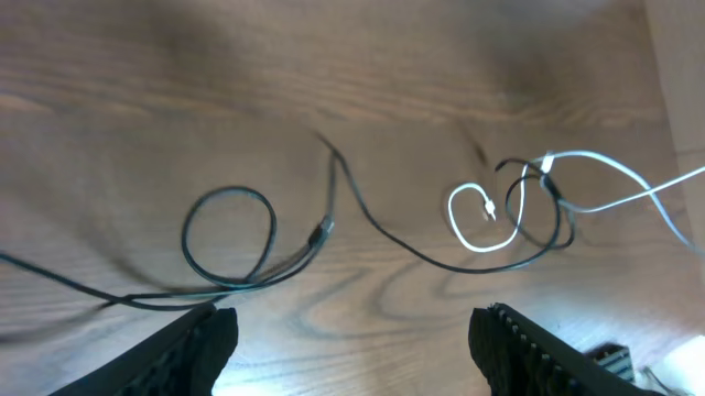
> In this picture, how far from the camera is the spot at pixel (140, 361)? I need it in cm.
Around 6.4cm
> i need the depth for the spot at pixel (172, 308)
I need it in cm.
Around 32.3cm
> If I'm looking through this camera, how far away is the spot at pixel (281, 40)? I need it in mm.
Around 404mm
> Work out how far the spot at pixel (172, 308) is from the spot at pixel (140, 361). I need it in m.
Around 0.298m
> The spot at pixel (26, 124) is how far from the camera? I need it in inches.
Around 11.5in
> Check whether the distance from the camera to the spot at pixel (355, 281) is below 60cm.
Yes
